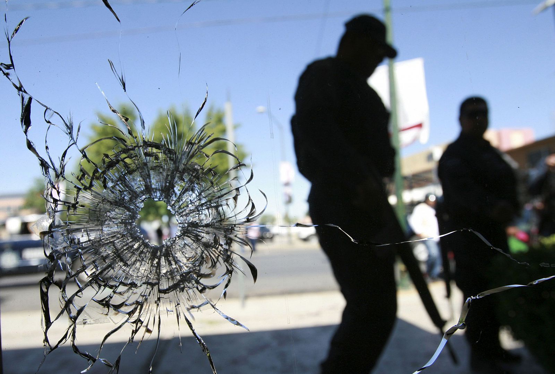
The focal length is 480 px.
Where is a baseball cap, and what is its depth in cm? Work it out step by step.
Location: (371, 31)
Opposite edges: (353, 17), (396, 51)
Apparent size = √((396 - 353)² + (51 - 17)²) = 55 px
Physical size ≈ 23.0 cm
Depth = focal length · physical size / apparent size = 480 · 23.0 / 55 = 200.7 cm
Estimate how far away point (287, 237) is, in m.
2.020
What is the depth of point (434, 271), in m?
2.128
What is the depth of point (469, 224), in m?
2.121
